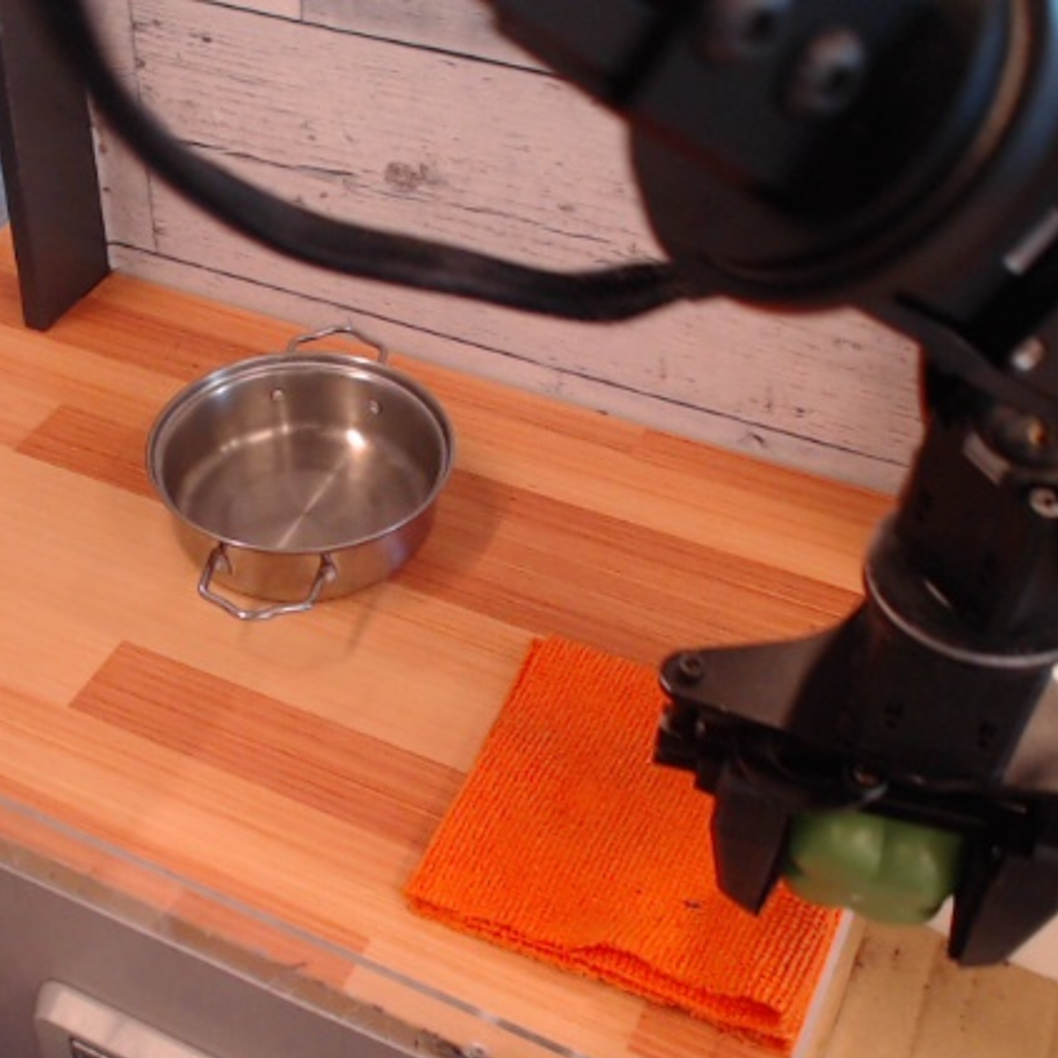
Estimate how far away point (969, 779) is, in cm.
29.2
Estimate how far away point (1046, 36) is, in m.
0.15
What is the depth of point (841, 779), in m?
0.32
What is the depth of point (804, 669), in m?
0.31
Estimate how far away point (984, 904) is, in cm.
32.1
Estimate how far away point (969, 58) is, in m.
0.15
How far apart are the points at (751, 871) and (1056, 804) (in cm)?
6.4
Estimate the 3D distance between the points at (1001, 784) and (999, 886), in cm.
3.2
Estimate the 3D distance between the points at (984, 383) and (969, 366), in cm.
0.4
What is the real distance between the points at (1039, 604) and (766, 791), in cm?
7.6
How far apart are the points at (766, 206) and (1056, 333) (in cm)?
6.0
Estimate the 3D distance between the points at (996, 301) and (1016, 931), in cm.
17.3
